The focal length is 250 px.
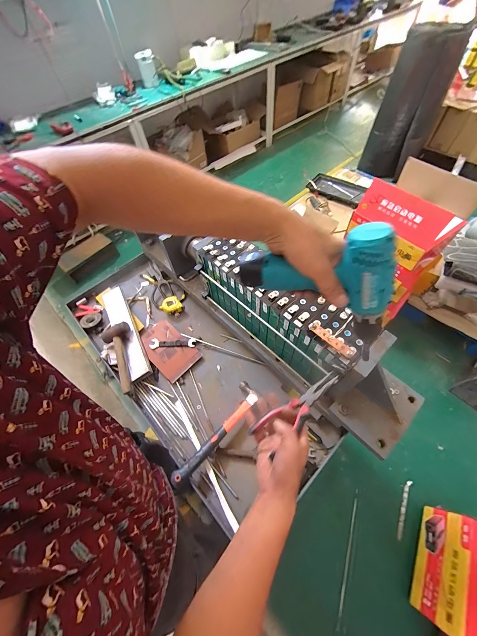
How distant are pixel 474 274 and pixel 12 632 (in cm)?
177.1

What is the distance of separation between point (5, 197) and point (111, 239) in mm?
2267

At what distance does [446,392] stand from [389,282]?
61.20 inches

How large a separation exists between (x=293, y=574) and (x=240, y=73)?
11.003ft

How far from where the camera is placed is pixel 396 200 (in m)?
1.006

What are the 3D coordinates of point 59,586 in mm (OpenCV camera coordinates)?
(-121, 181, 166)

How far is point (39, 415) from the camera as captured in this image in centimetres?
20.7

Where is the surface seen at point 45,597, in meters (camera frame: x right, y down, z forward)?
(-0.125, 0.181, 0.159)

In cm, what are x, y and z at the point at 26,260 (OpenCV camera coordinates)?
(-17.8, -4.9, 20.6)

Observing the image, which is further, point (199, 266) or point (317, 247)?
point (199, 266)

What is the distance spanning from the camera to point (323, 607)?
100.4 cm

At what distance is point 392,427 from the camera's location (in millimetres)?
612

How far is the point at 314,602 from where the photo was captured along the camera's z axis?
3.382 feet

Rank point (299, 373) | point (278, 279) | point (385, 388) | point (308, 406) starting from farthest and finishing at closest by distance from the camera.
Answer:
point (299, 373)
point (385, 388)
point (308, 406)
point (278, 279)

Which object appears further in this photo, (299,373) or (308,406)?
(299,373)

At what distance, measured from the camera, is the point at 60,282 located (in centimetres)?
188.7

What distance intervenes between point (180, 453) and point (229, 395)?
21.2 cm

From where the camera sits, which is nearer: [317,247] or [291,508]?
[317,247]

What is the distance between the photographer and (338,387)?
656 mm

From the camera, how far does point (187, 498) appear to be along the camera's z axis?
1.154 metres

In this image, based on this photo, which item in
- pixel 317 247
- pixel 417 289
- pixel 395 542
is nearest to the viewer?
pixel 317 247

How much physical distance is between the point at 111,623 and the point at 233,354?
68.3 cm

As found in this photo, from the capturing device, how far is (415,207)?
3.180ft
